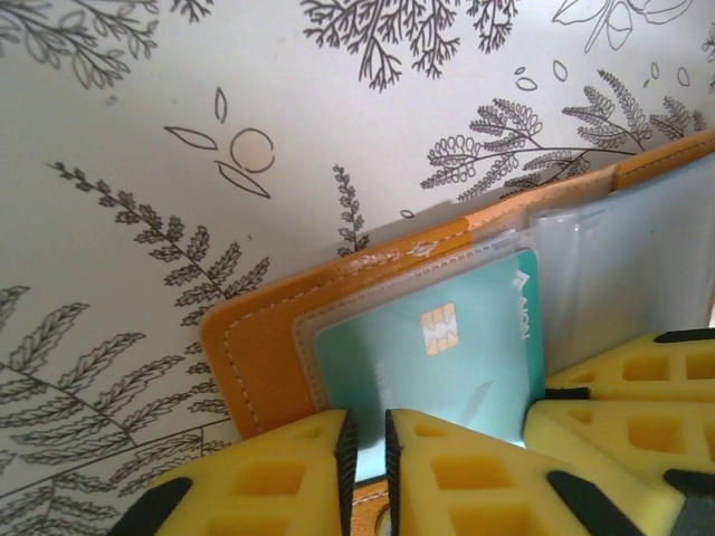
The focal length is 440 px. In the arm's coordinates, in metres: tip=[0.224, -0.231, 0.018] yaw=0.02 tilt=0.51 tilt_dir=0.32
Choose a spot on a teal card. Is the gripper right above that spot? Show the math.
Teal card: at (450, 351)
Spot straight below the gripper: (368, 426)
Gap right in the image ≈ 0.019 m
Gap up in the image ≈ 0.014 m
Image right, in the arm's axes = (cos(yaw), sin(yaw)) = (cos(0.02), sin(0.02)) = (1.000, 0.020)
Image up, in the arm's axes = (-sin(yaw), cos(yaw)) = (-0.020, 1.000)
Move = gap right × image right + gap up × image up = 0.019 × (1.000, 0.020) + 0.014 × (-0.020, 1.000) = (0.019, 0.014) m
New position = tip + move = (0.224, -0.231) + (0.019, 0.014) = (0.243, -0.217) m
Length of the move = √(0.019² + 0.014²) = 0.024 m
Lined up (within 0.02 m)? 0.024 ≥ 0.02, so no
